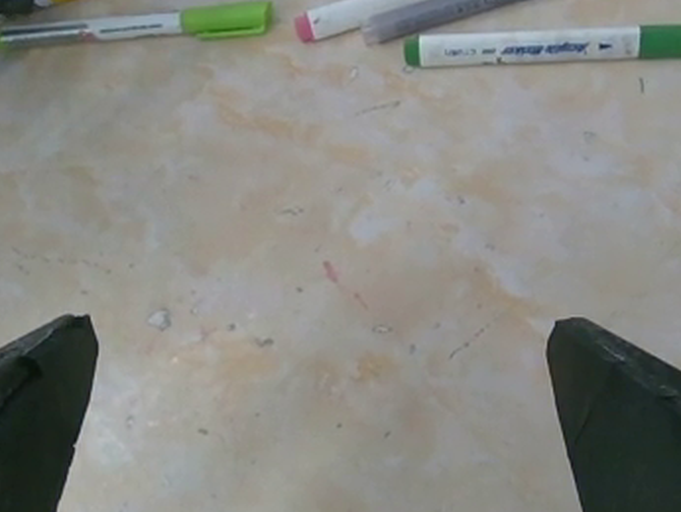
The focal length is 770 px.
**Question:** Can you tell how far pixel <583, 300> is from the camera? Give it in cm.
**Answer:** Estimated at 26.5 centimeters.

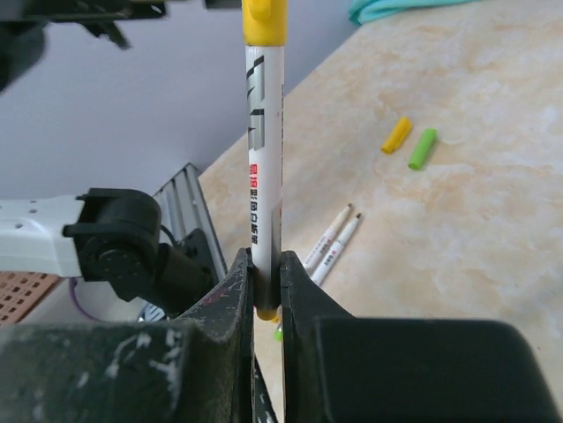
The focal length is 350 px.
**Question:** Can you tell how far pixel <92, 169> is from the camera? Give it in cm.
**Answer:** Estimated at 59.7 centimeters.

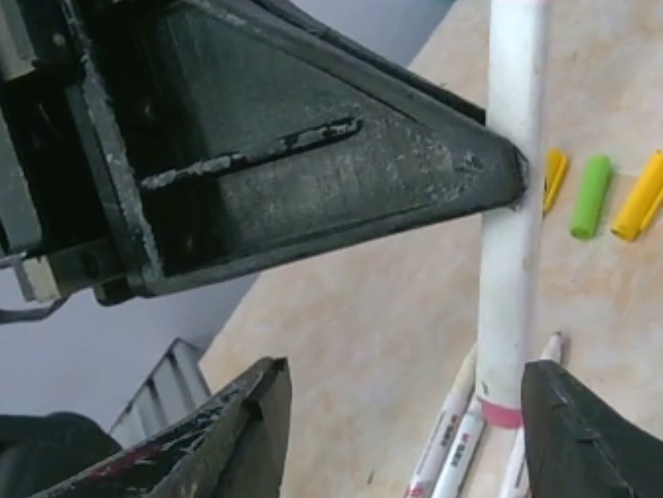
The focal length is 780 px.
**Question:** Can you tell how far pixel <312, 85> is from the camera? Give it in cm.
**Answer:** Estimated at 15.9 centimeters.

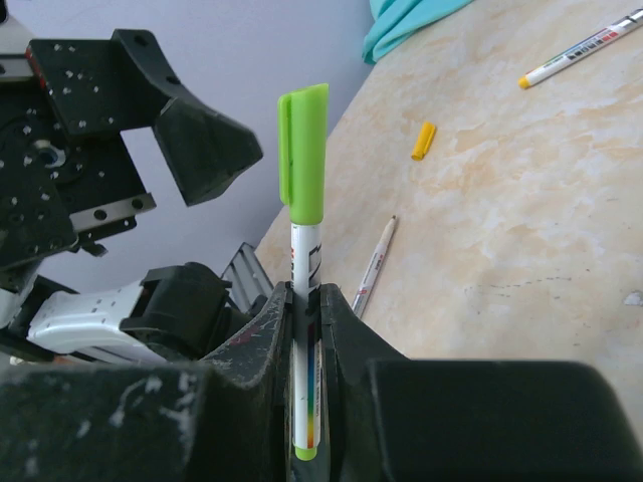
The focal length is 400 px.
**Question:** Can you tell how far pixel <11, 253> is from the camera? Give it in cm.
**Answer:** Estimated at 16.7 centimeters.

